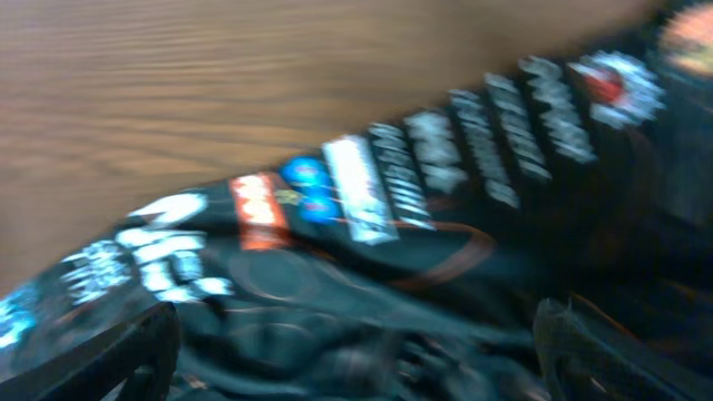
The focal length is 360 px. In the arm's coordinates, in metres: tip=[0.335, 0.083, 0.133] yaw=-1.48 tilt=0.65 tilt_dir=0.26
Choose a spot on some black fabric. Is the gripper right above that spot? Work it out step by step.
Black fabric: at (358, 266)
Where the gripper would land: (381, 299)
Offset right in the picture ~ -0.015 m
Offset up in the picture ~ 0.020 m
Picture right, in the arm's axes = (cos(yaw), sin(yaw)) = (cos(-1.48), sin(-1.48)) = (0.091, -0.996)
Picture up, in the arm's axes = (-sin(yaw), cos(yaw)) = (0.996, 0.091)
Move = offset right * picture right + offset up * picture up = -0.015 * (0.091, -0.996) + 0.020 * (0.996, 0.091) = (0.019, 0.017) m
New position = tip + move = (0.335, 0.083) + (0.019, 0.017) = (0.354, 0.100) m
Distance to move = sqrt(0.019**2 + 0.017**2) = 0.025 m
Lined up (within 0.02 m)? 0.025 >= 0.02, so no
